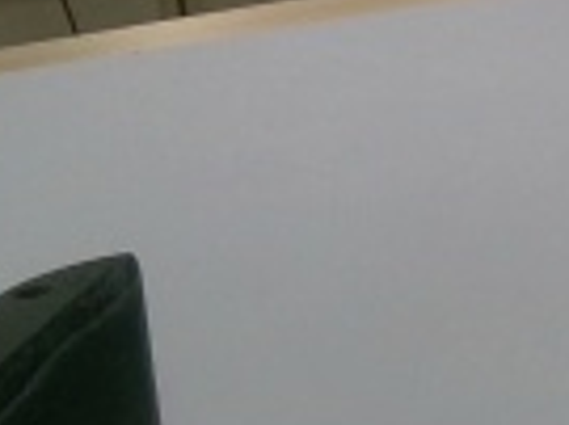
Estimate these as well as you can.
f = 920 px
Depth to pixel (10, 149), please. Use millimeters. Roughly 382 mm from the viewpoint.
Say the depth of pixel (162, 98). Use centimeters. That's 41.2 cm.
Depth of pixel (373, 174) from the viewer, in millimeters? Around 342 mm.
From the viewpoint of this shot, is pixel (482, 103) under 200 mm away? no
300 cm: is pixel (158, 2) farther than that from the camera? no
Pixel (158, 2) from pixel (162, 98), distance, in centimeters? Roughly 121.6 cm in a straight line.
